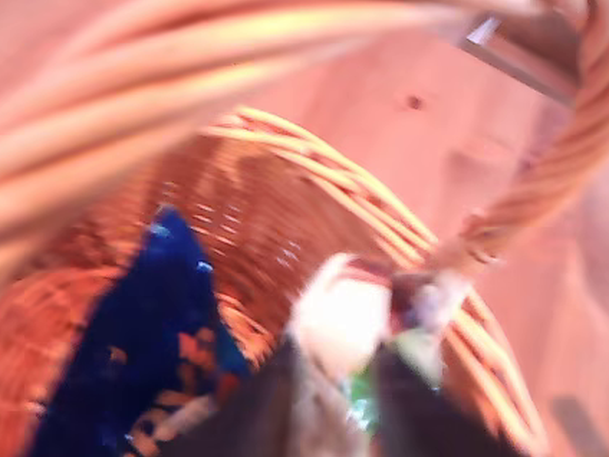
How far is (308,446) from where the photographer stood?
0.392 feet

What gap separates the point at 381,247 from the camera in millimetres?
263

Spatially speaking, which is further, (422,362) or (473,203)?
(473,203)

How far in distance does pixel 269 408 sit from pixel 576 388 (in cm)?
30.1

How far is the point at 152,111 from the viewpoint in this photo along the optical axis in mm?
83

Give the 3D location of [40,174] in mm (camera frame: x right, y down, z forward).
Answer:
(-34, -7, 85)

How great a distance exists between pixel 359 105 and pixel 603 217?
0.582 feet

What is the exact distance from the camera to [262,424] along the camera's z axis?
0.10m

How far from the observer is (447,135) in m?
0.43

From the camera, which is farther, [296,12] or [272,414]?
[272,414]

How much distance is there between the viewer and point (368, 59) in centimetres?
45.1

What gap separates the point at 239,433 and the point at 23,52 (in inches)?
14.14

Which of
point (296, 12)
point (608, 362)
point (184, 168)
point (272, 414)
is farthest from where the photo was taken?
point (608, 362)

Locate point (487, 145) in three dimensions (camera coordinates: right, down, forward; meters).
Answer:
(0.123, -0.055, 0.433)

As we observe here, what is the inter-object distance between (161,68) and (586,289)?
369mm

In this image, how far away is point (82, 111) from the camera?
0.08m

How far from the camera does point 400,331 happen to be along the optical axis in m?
0.13
